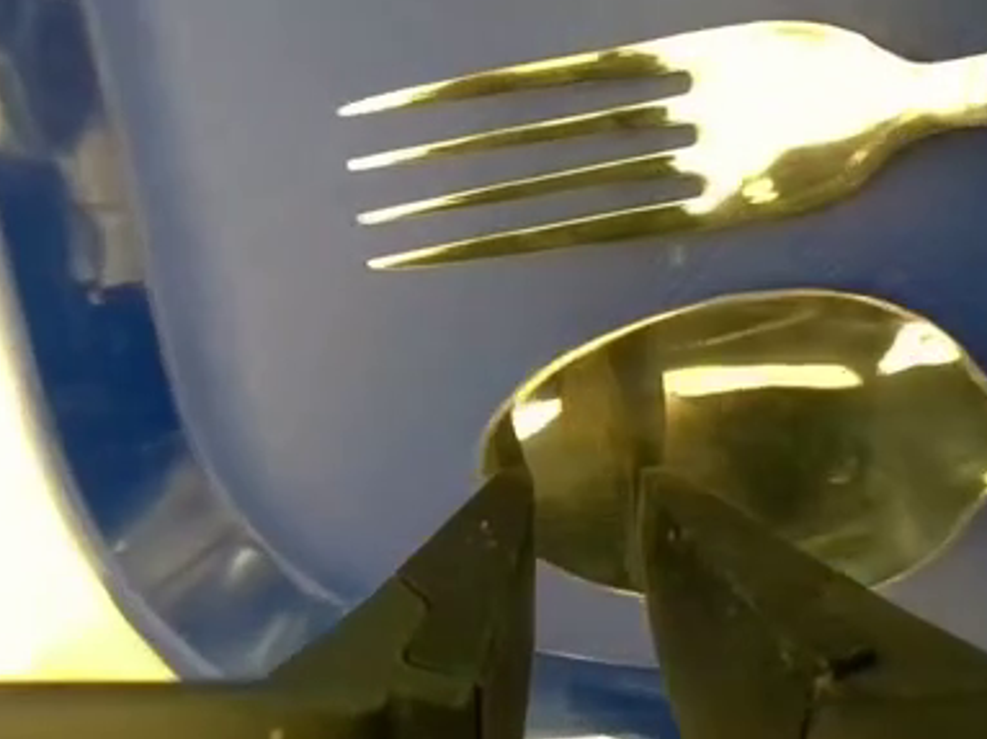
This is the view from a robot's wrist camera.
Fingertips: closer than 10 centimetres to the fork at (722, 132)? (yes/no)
yes
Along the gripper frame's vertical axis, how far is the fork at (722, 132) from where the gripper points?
up 4.7 centimetres
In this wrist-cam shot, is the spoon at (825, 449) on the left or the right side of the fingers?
right
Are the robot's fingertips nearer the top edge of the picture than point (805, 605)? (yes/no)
yes
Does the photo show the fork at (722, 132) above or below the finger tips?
above
